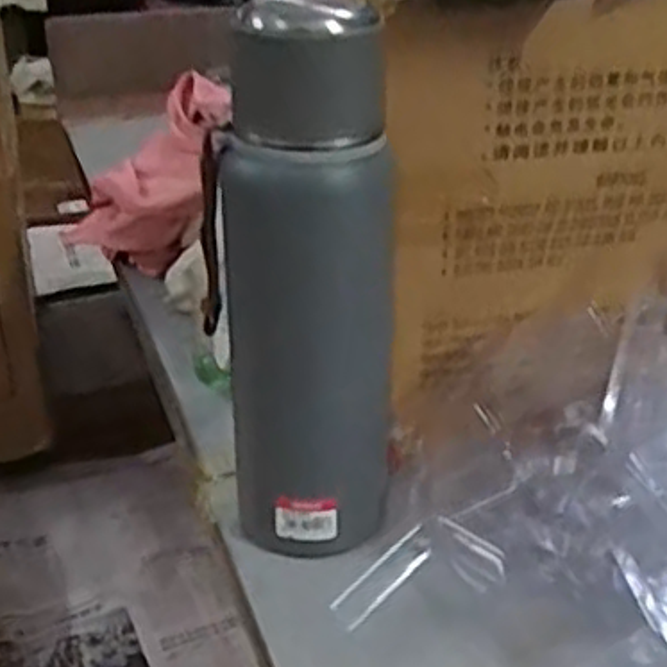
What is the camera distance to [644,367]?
543 mm

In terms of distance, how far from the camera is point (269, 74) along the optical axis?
0.46 meters

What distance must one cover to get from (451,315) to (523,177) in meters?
0.09

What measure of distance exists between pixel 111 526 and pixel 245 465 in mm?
668

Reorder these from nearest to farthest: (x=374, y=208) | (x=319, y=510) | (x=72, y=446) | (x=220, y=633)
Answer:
(x=374, y=208) → (x=319, y=510) → (x=220, y=633) → (x=72, y=446)

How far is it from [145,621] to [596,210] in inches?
26.17

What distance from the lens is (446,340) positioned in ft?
2.02

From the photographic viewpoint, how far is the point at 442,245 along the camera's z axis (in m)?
0.59

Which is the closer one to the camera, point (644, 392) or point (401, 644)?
point (401, 644)

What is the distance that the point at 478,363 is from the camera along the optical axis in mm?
620

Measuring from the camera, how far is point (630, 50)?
1.825 ft

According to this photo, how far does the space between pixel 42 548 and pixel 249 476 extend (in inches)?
26.42

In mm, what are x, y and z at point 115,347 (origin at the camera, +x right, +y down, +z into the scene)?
(-288, 19, 1369)

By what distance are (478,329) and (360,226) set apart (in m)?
0.16

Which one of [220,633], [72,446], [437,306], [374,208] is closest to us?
[374,208]

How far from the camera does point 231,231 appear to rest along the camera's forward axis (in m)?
0.49

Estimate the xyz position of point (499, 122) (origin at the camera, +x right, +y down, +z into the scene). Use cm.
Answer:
(8.9, -11.2, 55.8)

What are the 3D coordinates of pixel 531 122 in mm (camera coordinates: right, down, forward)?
(107, -113, 563)

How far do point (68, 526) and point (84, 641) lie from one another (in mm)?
189

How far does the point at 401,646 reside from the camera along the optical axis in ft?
1.58

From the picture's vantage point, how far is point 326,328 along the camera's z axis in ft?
1.64

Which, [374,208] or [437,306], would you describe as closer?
[374,208]
